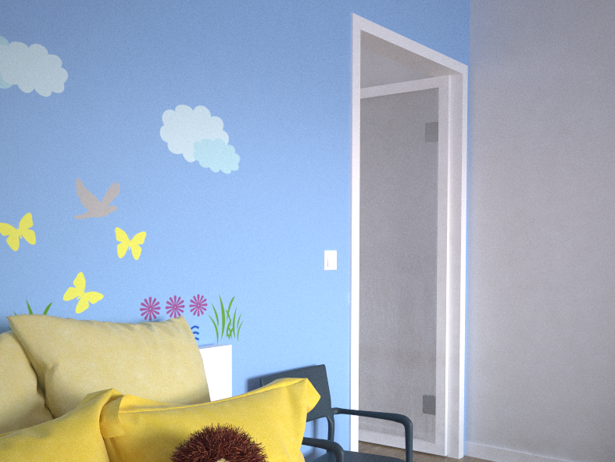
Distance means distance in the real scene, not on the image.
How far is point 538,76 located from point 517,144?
350 millimetres

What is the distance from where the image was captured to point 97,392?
4.85 feet

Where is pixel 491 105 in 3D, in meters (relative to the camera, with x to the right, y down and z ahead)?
(0.98, -0.66, 3.71)

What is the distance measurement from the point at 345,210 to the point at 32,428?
5.94 ft

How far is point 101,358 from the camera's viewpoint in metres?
1.66

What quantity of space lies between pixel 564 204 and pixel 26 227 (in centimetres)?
256

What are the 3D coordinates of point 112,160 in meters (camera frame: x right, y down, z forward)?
(-0.57, -0.21, 2.09)

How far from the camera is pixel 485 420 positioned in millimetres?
3658

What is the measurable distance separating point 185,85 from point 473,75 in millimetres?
2002

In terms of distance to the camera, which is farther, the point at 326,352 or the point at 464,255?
the point at 464,255

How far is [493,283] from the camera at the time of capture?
3659 mm

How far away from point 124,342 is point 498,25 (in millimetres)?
2802

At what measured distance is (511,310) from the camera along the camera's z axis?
3587 mm

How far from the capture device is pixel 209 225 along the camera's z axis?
2.36 meters

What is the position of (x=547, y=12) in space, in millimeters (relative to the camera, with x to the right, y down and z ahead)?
(1210, -1096, 3525)

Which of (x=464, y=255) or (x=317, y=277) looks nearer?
(x=317, y=277)

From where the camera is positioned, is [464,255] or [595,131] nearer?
[595,131]

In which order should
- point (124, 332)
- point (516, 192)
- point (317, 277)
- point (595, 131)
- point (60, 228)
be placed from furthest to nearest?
point (516, 192) > point (595, 131) > point (317, 277) > point (60, 228) > point (124, 332)

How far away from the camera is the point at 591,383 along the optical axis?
330cm

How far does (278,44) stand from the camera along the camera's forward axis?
104 inches

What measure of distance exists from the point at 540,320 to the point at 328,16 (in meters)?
1.83

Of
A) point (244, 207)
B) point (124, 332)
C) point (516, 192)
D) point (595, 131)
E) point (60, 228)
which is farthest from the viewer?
point (516, 192)

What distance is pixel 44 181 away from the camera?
75.7 inches
